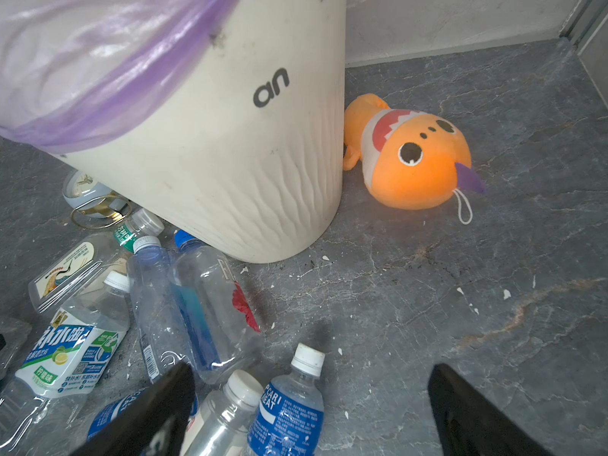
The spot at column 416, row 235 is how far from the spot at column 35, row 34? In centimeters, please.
33.6 cm

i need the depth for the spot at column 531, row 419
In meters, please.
0.234 m

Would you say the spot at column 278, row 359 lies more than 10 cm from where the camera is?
Yes

